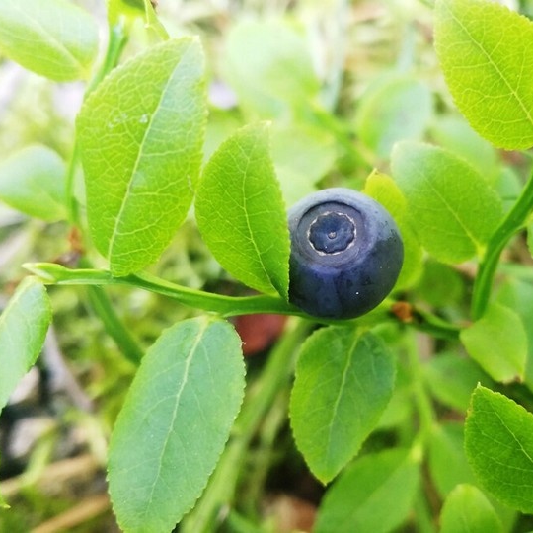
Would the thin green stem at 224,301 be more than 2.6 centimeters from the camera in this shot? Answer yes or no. Yes.
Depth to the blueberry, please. The blueberry sits about 6.2 centimeters away.
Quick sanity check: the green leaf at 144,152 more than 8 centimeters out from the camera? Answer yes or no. No.
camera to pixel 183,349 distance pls The camera is 6.2 centimeters from pixel 183,349.
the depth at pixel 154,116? The depth is 5.7 centimeters.
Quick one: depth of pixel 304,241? Pixel 304,241 sits about 6.4 centimeters away.
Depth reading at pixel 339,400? 6.9 centimeters or so.
